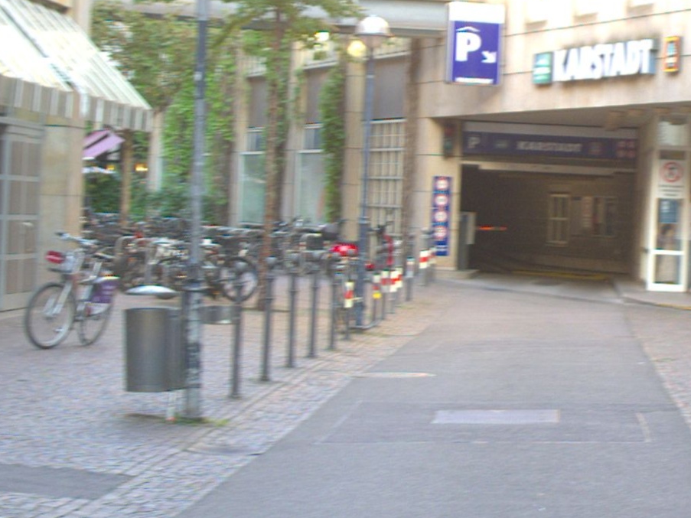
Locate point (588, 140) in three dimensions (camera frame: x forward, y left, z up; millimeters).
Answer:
(53237, -4948, 2390)

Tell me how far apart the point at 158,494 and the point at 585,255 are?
45.5m

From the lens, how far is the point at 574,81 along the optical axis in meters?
46.5

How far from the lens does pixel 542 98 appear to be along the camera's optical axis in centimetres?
4818

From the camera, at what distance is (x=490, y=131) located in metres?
53.4

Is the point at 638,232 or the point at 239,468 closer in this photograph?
the point at 239,468

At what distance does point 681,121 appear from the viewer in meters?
45.4

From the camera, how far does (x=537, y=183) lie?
6272 cm

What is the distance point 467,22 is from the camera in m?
50.2

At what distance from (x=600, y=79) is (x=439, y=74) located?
9.12m

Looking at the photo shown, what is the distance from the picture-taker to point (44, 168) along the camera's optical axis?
33069 mm

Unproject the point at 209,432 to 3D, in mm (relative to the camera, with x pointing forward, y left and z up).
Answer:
(18040, 938, -1187)

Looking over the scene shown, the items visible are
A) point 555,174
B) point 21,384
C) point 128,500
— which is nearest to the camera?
point 128,500

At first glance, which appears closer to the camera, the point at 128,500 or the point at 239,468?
the point at 128,500

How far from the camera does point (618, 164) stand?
53.4 meters

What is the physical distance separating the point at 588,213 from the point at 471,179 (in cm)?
652

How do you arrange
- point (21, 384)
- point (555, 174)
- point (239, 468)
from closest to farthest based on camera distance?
point (239, 468), point (21, 384), point (555, 174)

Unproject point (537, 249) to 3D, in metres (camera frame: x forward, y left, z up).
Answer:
(62.61, -4.59, 0.22)

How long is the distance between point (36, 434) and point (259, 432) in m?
1.98

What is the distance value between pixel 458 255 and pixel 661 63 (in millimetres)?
8901

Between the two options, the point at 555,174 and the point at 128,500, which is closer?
the point at 128,500

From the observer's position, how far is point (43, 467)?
49.8 ft

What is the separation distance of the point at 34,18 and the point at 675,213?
17.0m
